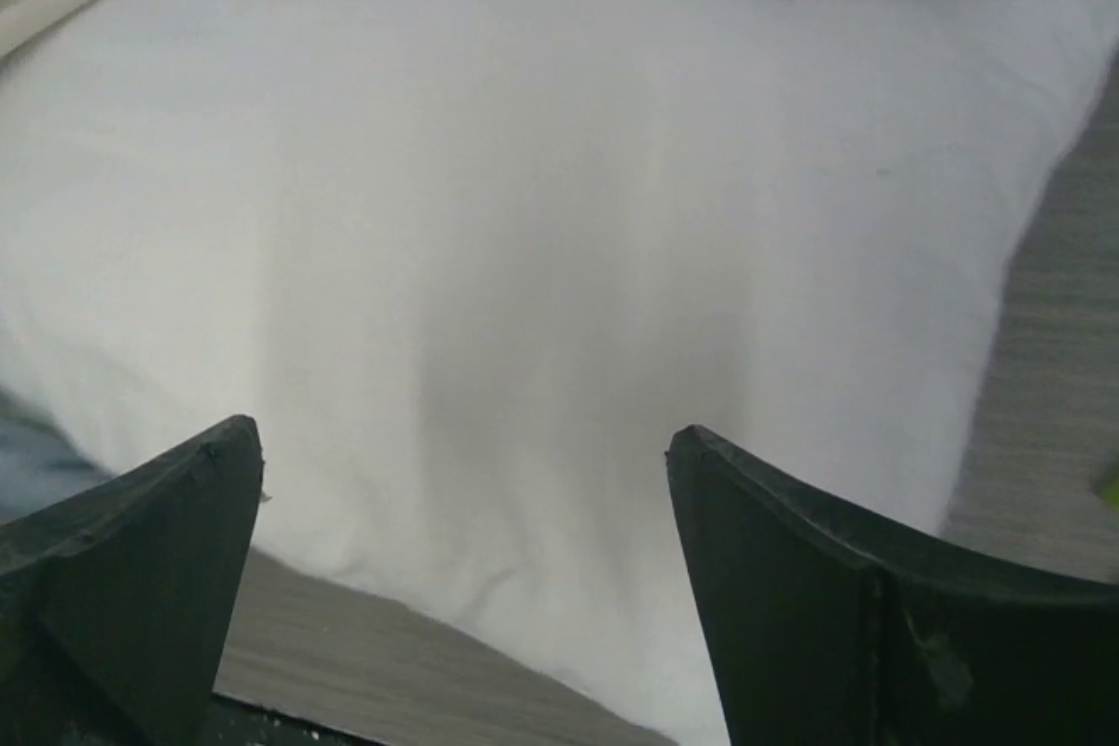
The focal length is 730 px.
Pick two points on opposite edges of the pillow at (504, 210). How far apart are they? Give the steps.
True size ≈ 36.5 cm
Edge pixels: (51, 35), (978, 394)
Apparent size = √((978 − 51)² + (394 − 35)²) = 994 px
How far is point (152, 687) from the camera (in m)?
0.099
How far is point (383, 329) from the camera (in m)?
0.237
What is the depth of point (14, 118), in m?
0.286
